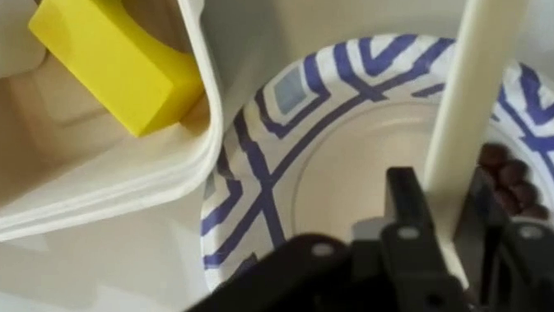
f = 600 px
### Which is nearer in depth, the white spoon at pixel <479, 52> or the bowl at pixel <351, 150>?
The white spoon.

### What is the depth value of the point at <522, 156>?
Roughly 0.200 meters.

### need distance the white spoon at pixel <479, 52> to the point at <221, 225>
Roughly 0.119 meters.

### 0.07 meters: is the point at <451, 179> farther than that from the camera? Reply YES or NO.
YES.

### For this image, determine the depth of the point at <338, 27>.
Roughly 0.219 meters.

### Need to know if the point at <180, 270> is further from the camera than the point at <409, 183>. Reply YES or NO.
YES.

